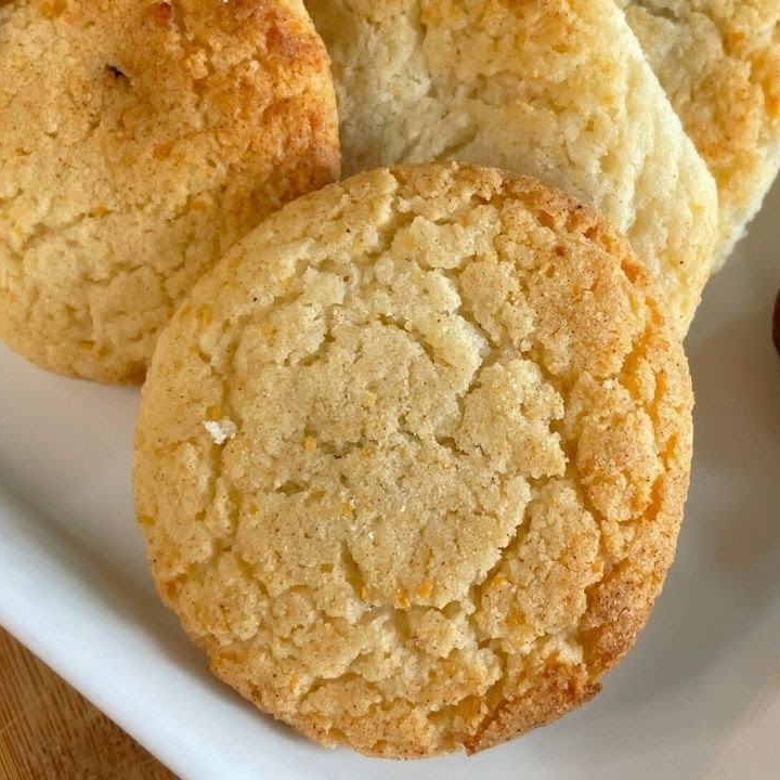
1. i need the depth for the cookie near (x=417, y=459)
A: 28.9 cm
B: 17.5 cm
B
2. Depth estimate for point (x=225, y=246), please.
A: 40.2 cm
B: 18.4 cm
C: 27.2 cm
B
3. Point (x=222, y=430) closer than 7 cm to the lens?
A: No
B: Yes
A
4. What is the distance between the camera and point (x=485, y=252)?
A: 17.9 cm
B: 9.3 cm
A
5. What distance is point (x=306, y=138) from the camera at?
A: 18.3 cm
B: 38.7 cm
A
